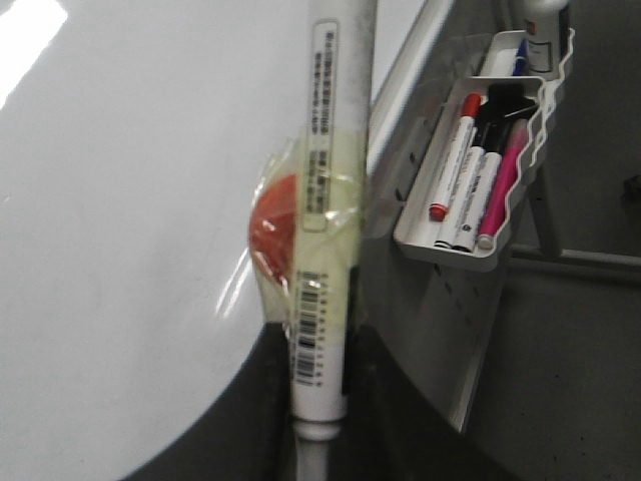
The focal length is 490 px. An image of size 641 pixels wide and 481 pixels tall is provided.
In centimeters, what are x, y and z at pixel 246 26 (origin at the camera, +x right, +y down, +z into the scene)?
(-4.3, -11.2, 28.8)

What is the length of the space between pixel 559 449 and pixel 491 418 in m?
0.13

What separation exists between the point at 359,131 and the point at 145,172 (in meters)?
0.18

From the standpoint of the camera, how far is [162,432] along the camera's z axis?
221 millimetres

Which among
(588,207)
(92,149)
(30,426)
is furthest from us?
(588,207)

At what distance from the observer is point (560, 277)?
1.10 m

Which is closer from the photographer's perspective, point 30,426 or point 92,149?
point 30,426

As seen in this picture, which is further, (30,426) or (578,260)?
(578,260)

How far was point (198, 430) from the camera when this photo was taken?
0.240 ft

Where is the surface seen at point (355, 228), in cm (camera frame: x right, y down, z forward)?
(0.6, 0.2, 9.3)

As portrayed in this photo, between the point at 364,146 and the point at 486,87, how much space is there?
43.9 cm

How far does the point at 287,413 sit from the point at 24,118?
21.0cm

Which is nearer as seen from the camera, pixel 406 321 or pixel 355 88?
pixel 355 88

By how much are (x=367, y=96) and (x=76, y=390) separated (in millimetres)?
195

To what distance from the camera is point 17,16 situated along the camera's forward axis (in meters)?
0.25

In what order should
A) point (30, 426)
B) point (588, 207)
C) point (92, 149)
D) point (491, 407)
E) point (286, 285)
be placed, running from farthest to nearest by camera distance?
point (588, 207)
point (491, 407)
point (92, 149)
point (30, 426)
point (286, 285)

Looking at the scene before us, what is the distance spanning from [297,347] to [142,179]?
0.18m

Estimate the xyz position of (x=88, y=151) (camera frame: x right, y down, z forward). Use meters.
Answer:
(-0.113, -0.032, 0.241)

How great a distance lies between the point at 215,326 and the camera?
0.789ft

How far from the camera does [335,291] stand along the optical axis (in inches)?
3.74

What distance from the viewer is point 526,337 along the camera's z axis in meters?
1.06

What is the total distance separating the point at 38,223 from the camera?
0.23 metres

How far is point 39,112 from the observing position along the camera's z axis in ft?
0.78
